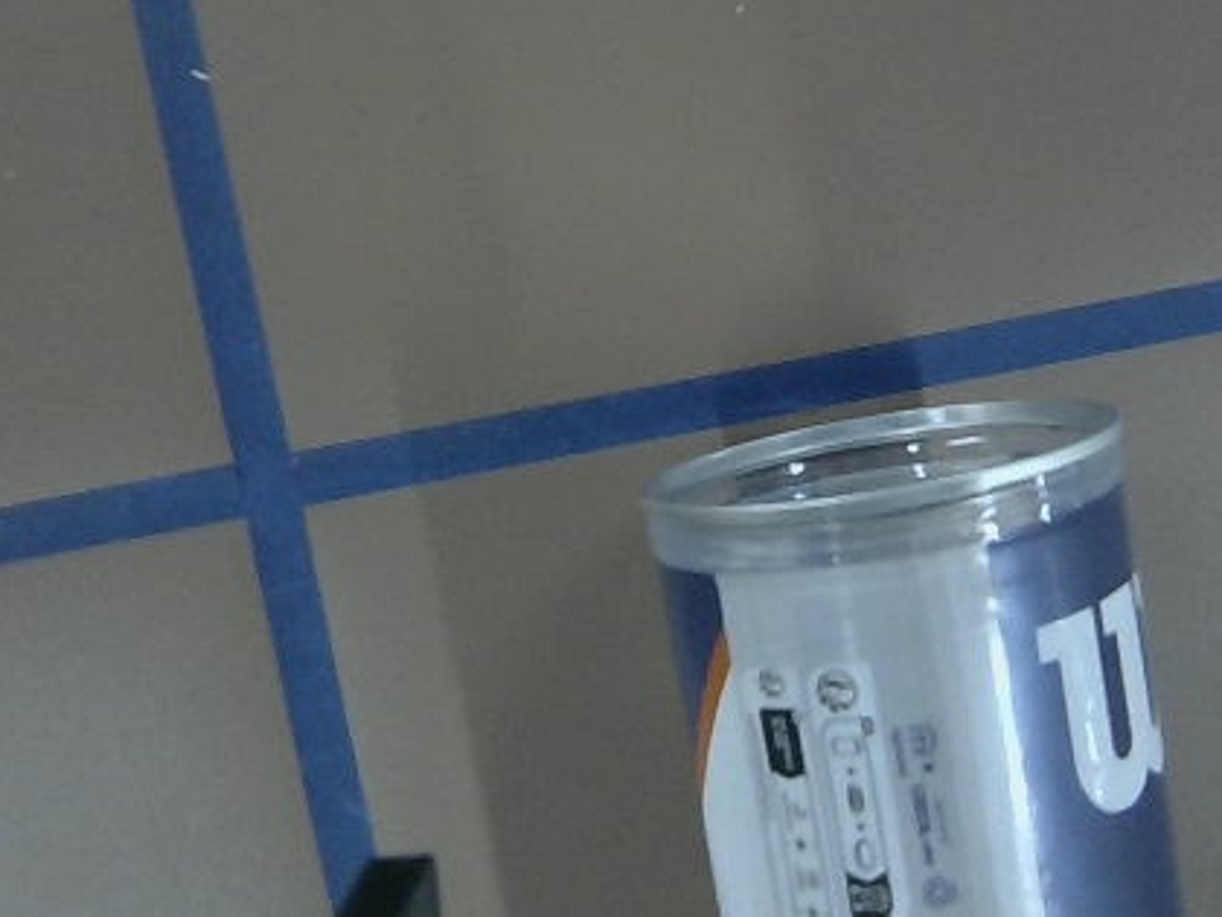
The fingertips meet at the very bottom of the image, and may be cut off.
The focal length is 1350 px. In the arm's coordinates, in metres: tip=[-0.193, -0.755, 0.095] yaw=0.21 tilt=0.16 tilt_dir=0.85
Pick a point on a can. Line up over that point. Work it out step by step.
Can: pixel (906, 598)
Going straight down, the gripper lands at: (802, 802)
Error right in the picture: about 0.014 m
Error up in the picture: about 0.030 m
Picture right, in the arm's axes = (cos(yaw), sin(yaw)) = (cos(0.21), sin(0.21)) = (0.978, 0.208)
Picture up, in the arm's axes = (-sin(yaw), cos(yaw)) = (-0.208, 0.978)
Move = error right * picture right + error up * picture up = 0.014 * (0.978, 0.208) + 0.030 * (-0.208, 0.978) = (0.007, 0.032) m
Target = tip + move = (-0.193, -0.755) + (0.007, 0.032) = (-0.186, -0.723) m
Distance to move = sqrt(0.007^2 + 0.032^2) = 0.033 m
Lined up to begin with (within 0.02 m)? 0.033 >= 0.02, so no
